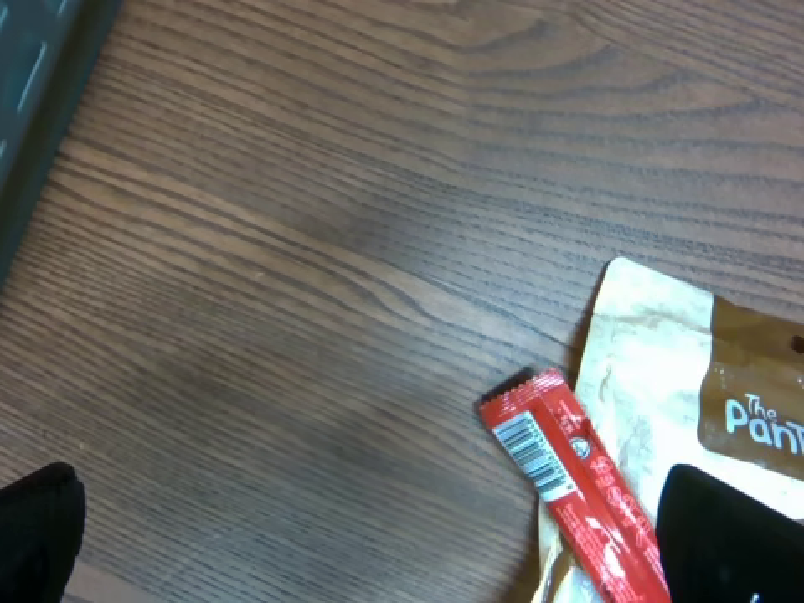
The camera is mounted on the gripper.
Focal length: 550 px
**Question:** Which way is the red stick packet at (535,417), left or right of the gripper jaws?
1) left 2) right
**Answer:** 2

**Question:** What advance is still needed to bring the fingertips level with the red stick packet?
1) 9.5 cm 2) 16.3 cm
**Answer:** 1

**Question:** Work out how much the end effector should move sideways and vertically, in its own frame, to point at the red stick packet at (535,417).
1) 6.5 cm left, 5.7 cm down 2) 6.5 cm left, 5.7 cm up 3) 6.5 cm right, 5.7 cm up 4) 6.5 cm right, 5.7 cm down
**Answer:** 4

